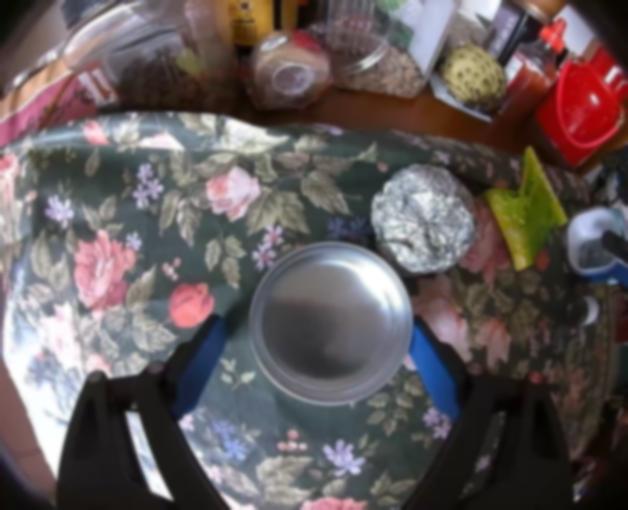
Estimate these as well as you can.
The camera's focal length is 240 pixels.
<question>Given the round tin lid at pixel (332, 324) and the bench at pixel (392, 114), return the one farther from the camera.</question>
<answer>the bench</answer>
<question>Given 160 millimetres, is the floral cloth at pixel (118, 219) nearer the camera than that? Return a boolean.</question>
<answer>true</answer>
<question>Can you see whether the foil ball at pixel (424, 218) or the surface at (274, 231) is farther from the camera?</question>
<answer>the surface at (274, 231)</answer>
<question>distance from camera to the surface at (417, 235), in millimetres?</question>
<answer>~94 millimetres</answer>
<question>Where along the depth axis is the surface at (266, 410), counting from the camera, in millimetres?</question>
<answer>~95 millimetres</answer>
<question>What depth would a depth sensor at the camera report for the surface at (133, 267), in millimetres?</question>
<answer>~107 millimetres</answer>
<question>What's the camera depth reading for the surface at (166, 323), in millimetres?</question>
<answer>~102 millimetres</answer>
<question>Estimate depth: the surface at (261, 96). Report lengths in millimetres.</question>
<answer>~122 millimetres</answer>
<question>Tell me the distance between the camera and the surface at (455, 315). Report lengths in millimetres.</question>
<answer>~112 millimetres</answer>
